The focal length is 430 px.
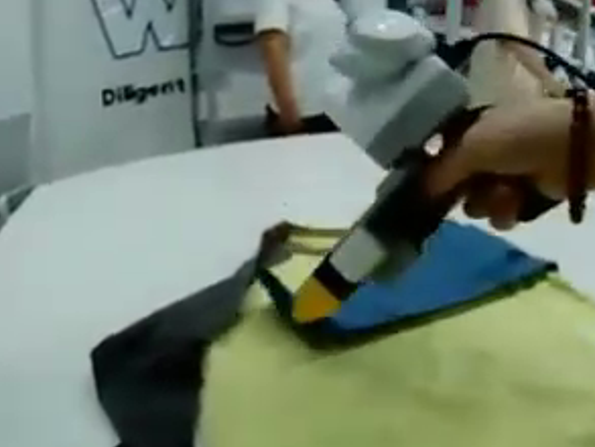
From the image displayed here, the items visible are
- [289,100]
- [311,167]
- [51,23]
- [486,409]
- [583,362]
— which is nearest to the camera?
[486,409]

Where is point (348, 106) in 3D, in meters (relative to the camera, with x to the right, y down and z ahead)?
(0.025, -0.063, 0.224)

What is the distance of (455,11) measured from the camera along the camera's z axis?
2377mm

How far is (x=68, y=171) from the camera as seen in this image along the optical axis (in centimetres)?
241.3

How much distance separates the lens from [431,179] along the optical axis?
216 mm

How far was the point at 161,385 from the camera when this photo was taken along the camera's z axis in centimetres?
25.3

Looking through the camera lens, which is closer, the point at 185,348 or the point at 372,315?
the point at 185,348

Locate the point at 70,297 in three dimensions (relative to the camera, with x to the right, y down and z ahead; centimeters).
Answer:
(-23.6, 6.4, 39.7)

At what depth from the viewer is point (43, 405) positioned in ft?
0.815

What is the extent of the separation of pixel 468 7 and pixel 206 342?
3120mm

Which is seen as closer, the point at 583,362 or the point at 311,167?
the point at 583,362

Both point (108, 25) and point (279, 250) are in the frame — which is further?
point (108, 25)

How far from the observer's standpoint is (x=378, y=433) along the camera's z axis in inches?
8.35

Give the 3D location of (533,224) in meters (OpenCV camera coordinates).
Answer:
(0.315, -0.010, 0.525)

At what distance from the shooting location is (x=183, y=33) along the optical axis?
248.0 centimetres

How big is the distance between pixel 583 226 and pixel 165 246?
56.2 cm

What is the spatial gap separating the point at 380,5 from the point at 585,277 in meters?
2.325

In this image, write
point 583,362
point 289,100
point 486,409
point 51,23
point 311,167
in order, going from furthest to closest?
point 51,23
point 289,100
point 311,167
point 583,362
point 486,409

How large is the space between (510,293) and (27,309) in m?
0.474

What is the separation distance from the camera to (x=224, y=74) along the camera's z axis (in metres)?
2.189

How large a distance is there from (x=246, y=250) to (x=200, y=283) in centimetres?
7.9

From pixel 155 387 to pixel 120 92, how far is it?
8.470ft

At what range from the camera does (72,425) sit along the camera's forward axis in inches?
9.09
